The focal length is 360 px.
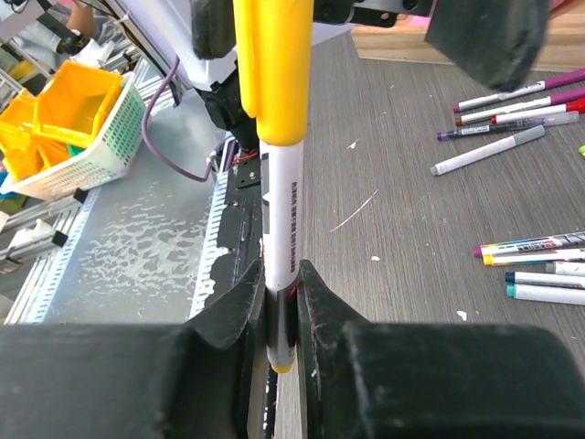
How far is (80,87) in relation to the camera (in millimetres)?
789

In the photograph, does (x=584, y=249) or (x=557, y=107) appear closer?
(x=584, y=249)

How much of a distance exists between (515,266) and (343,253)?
17.5 cm

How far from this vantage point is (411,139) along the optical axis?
1.553ft

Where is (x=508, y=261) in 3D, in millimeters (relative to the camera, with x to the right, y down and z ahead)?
(206, 35, 332)

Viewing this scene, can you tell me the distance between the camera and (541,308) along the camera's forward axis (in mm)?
306

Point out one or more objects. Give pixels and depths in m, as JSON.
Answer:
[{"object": "yellow cap", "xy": [272, 64], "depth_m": 0.066}, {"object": "yellow bin", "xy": [64, 110], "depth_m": 0.756}, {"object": "white pen barrel", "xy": [281, 210], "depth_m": 0.092}]

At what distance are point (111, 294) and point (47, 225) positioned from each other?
0.346m

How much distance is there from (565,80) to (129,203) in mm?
708

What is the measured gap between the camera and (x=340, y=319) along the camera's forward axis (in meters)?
0.083

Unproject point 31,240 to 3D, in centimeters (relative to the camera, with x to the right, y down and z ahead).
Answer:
(-56.1, 3.6, 77.8)

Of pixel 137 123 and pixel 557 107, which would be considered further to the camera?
pixel 137 123

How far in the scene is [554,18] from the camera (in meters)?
0.465

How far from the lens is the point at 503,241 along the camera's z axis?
1.149 feet

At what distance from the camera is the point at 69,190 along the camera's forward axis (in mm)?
812

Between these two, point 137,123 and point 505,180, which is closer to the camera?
point 505,180

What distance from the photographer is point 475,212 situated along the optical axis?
0.379 m

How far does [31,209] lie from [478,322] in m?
0.981
